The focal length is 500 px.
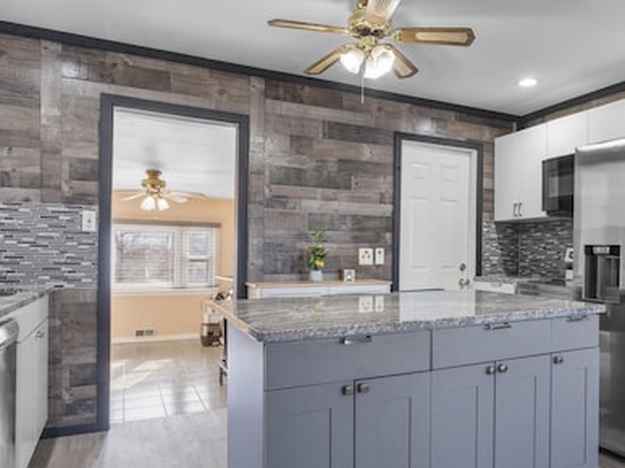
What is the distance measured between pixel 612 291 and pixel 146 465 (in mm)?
2794

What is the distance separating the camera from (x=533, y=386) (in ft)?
6.44

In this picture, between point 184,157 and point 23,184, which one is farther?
point 184,157

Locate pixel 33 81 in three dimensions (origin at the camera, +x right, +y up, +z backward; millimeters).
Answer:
(-1670, 916, -3352)

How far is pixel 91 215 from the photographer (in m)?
3.41

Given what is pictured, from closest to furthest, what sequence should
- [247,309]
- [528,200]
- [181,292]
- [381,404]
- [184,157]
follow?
[381,404], [247,309], [528,200], [184,157], [181,292]

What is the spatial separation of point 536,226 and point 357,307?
3020 mm

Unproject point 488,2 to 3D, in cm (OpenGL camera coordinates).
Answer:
(95, 125, -265)

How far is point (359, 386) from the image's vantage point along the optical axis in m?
1.66

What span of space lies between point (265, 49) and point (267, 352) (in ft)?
8.08

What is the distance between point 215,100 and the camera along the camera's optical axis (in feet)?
12.1

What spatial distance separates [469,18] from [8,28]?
2.72m

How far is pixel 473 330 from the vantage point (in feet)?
6.08

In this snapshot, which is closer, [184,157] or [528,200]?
[528,200]

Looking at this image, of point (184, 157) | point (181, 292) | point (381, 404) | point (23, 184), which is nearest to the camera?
point (381, 404)

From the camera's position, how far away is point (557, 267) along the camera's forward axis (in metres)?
4.11

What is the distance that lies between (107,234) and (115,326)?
13.9 ft

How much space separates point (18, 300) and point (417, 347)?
5.66 feet

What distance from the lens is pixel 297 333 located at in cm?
156

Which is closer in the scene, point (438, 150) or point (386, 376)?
point (386, 376)

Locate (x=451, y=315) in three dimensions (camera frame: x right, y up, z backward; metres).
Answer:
(0.54, -0.32, -1.85)

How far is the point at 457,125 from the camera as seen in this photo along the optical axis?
442 cm

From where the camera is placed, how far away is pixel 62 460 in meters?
2.90
